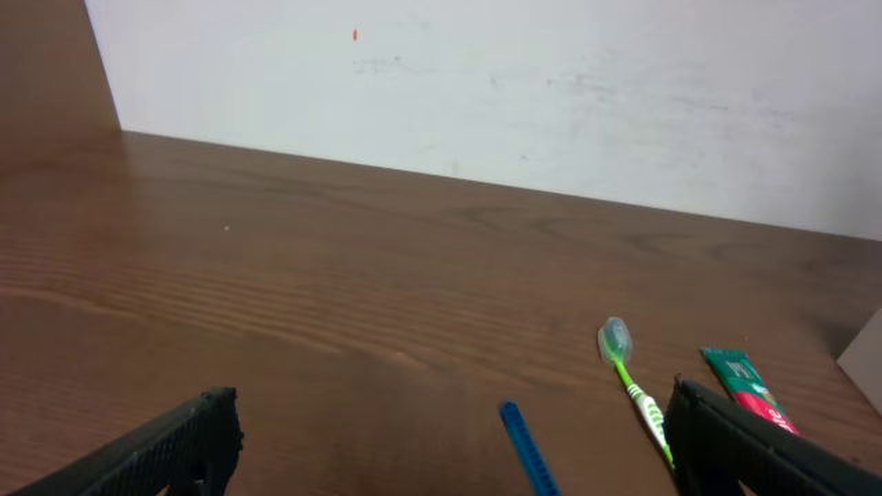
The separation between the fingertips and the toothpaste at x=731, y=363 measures 33.5 centimeters.
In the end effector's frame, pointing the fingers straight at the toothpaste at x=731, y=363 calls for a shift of 22.1 centimeters to the right and 15.7 centimeters down.
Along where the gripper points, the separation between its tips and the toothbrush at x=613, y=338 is 20.6 centimeters.
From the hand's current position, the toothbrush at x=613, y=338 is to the right.
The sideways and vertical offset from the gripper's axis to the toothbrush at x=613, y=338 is 13.0 centimeters to the right and 14.0 centimeters down.
